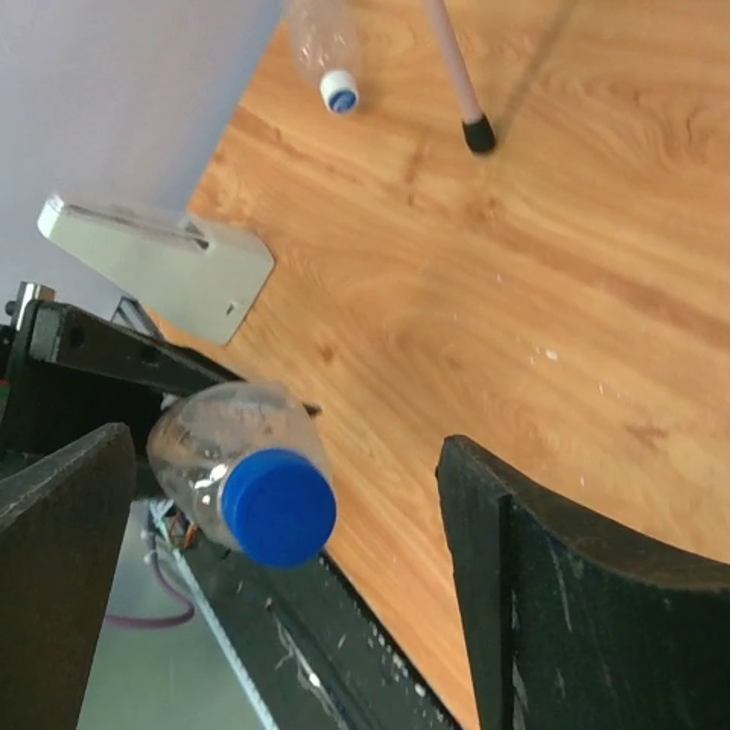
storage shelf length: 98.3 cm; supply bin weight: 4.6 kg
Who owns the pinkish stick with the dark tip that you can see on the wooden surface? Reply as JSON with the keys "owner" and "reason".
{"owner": null, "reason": "I can't tell who owns it from a photo."}
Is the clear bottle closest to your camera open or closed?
It is closed, with its cap on.
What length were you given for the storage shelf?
The storage shelf is 98.3 cm long.
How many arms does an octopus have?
An octopus has eight arms.
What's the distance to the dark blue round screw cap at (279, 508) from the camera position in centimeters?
17.1
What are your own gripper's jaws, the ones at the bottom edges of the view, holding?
Nothing
